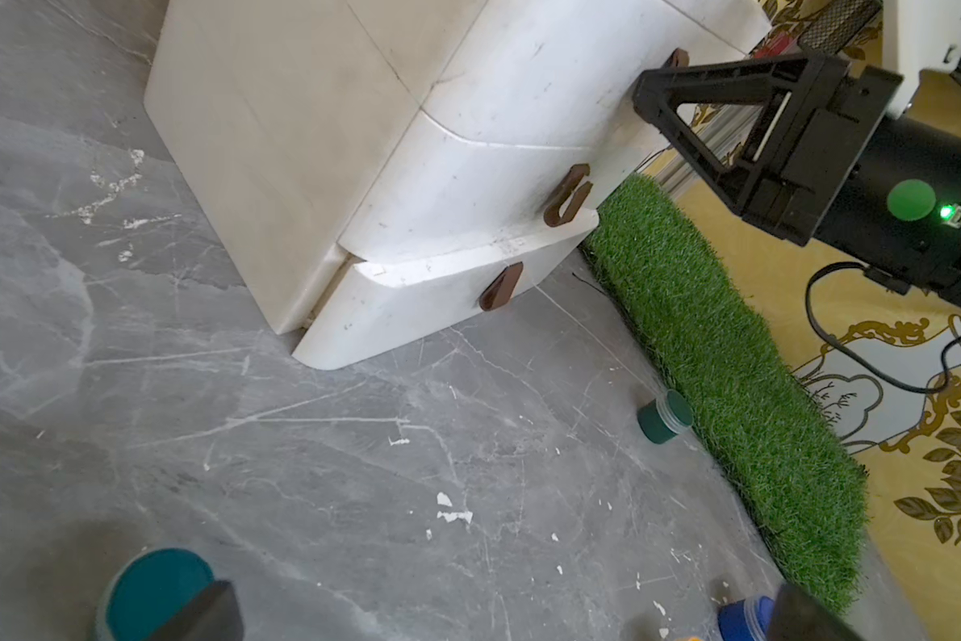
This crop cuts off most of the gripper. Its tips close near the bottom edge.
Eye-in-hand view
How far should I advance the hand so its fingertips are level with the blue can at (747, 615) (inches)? Looks like 7.2 in.
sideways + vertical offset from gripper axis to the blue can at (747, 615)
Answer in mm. Go 174 mm right and 261 mm down.
